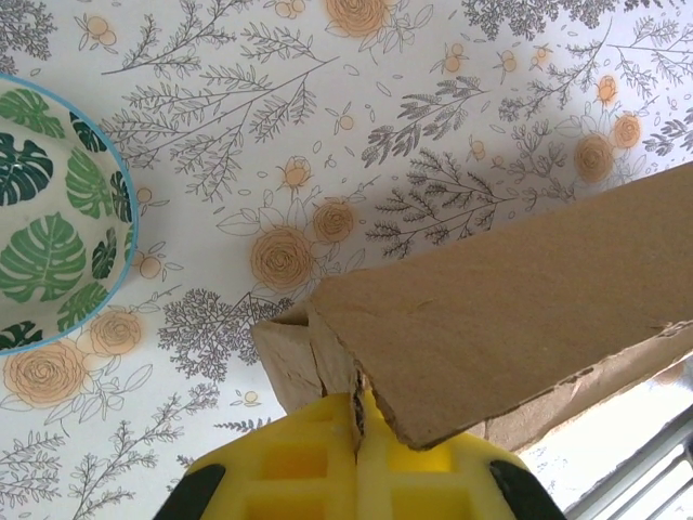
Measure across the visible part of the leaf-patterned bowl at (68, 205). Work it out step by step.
Real span ~ 10.2 cm
Edge pixels: (68, 103), (68, 333)
Span in pixels = 333 - 103 = 230 px
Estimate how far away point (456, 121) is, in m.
0.299
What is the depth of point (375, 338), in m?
0.083
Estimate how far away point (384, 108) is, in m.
0.283
